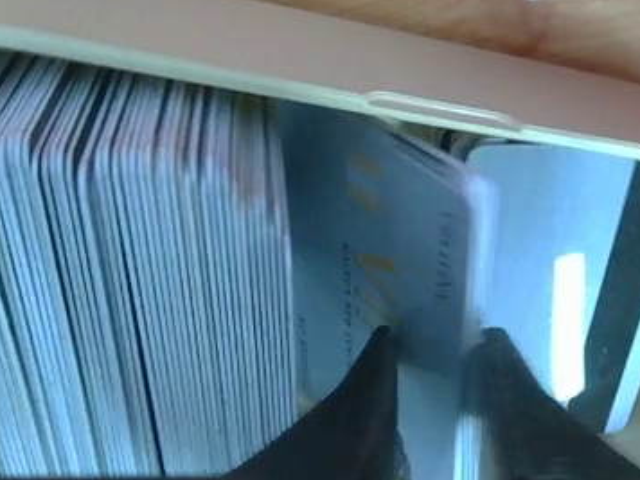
The camera sees the spot at x=524, y=44 at a depth of 15.7 cm.
From where the picture was taken, the spot at x=105, y=308 is about 10.8 cm away.
From the viewpoint of this photo, the spot at x=182, y=383 is 11.8 cm away.
Between the spot at x=524, y=44 and the spot at x=281, y=311, the distance is 8.3 cm.
The 3D distance between the spot at x=441, y=279 and the spot at x=105, y=308 comes to 4.7 cm.
